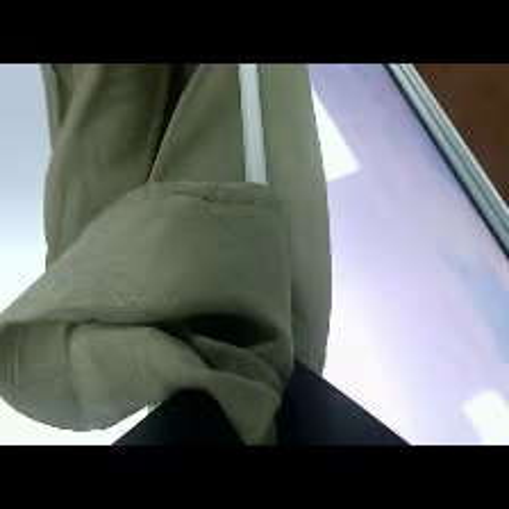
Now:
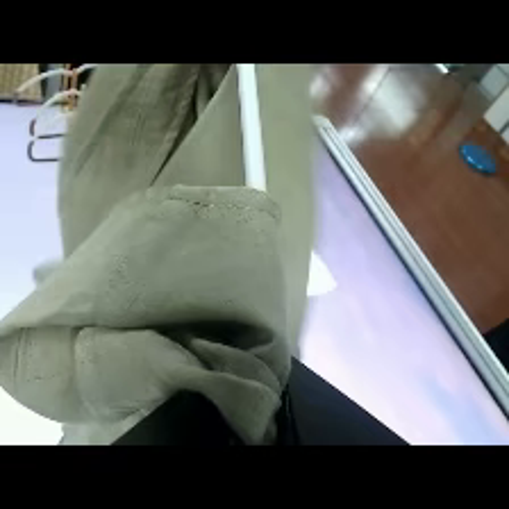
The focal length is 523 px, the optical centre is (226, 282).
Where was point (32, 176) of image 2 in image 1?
out of view
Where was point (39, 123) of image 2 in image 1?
out of view
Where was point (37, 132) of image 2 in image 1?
out of view
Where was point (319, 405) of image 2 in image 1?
on the gripper
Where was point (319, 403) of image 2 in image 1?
on the gripper
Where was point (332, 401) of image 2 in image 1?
on the gripper
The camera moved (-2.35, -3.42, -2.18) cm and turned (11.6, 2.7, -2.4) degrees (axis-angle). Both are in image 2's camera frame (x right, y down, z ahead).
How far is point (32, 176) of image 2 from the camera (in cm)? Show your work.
Match in image 1: out of view, so can't triangulate
Depth by eye ~ 80.5 cm
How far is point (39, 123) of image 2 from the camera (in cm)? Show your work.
Match in image 1: out of view, so can't triangulate
Depth by eye ~ 88.0 cm
